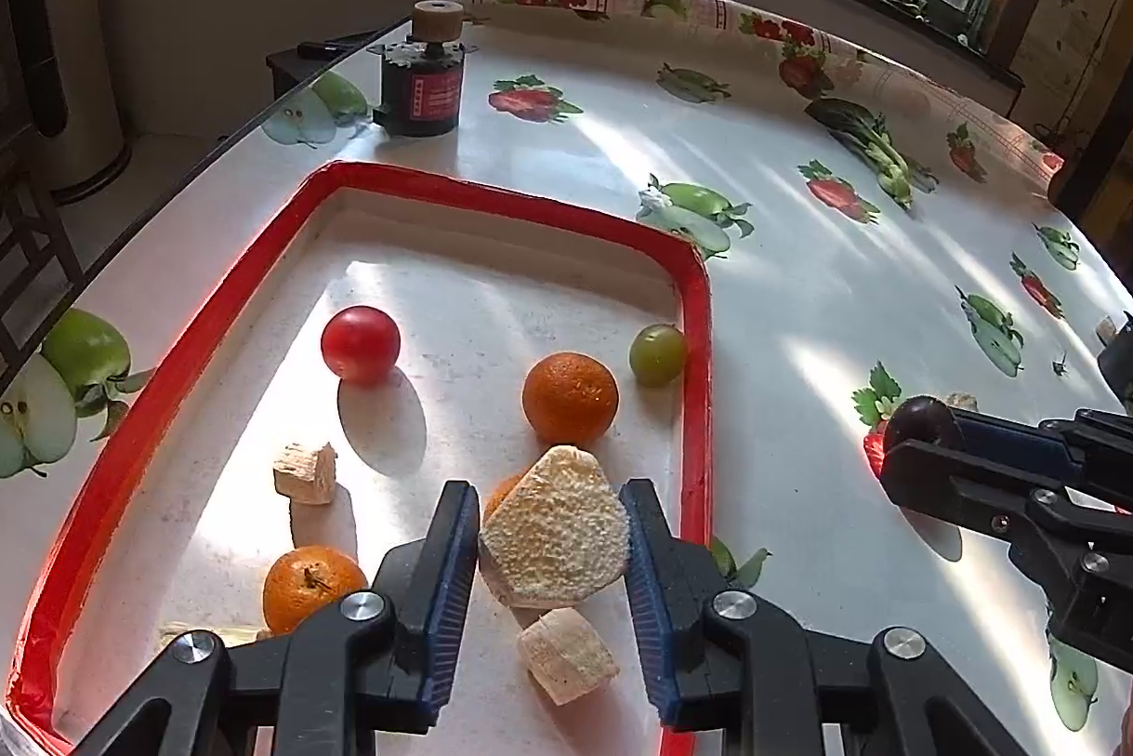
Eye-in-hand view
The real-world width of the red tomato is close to 3.2 cm.
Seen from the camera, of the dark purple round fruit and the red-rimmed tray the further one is the red-rimmed tray.
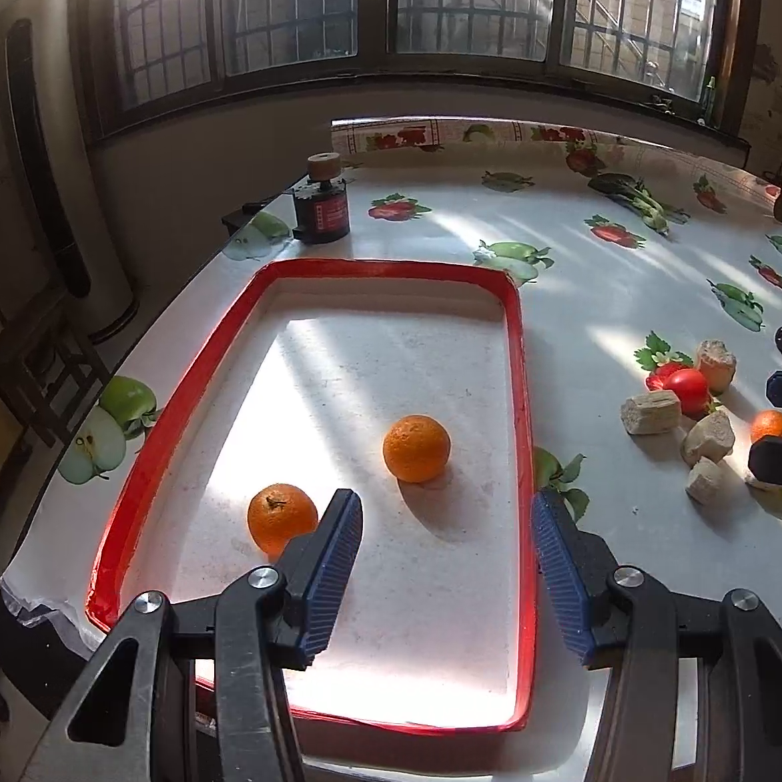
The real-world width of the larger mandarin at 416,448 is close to 3.5 cm.
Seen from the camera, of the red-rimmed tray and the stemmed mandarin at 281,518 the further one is the red-rimmed tray.
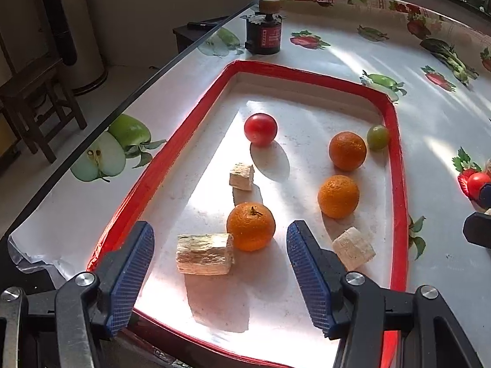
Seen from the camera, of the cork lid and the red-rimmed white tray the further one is the cork lid.
